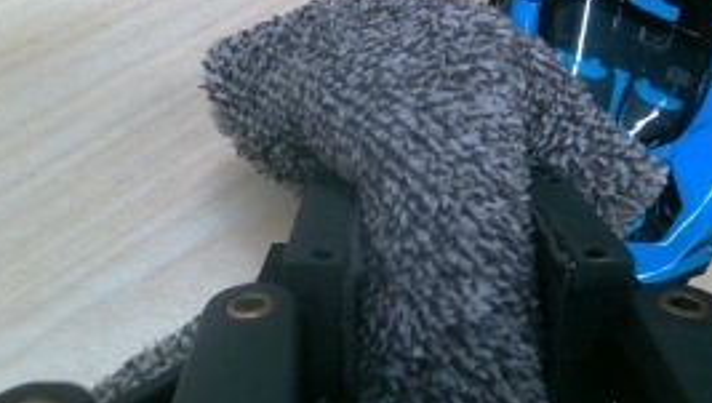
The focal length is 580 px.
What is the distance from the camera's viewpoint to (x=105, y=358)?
116 millimetres

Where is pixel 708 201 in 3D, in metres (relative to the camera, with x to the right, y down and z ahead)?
(0.076, 0.000, 0.121)

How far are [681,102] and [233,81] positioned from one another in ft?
0.338

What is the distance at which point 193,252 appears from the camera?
12.6 cm

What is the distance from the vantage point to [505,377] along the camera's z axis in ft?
0.222

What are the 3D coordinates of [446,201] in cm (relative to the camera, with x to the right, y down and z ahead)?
(1.1, 0.0, 7.2)

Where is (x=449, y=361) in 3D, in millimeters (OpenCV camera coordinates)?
(11, 18, 67)

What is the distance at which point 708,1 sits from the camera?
0.137m

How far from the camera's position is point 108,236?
0.125 m

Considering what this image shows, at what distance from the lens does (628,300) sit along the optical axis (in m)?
0.069

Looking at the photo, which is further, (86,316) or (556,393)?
(86,316)

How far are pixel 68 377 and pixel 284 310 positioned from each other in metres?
0.070

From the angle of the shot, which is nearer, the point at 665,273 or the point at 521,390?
the point at 521,390

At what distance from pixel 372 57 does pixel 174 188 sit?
0.068 m

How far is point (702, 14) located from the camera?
0.135 m

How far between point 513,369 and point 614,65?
0.298 ft

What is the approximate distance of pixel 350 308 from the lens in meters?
0.071

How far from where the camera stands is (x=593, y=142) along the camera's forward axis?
8.8cm

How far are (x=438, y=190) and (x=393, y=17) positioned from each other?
29mm

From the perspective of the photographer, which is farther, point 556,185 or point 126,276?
point 126,276
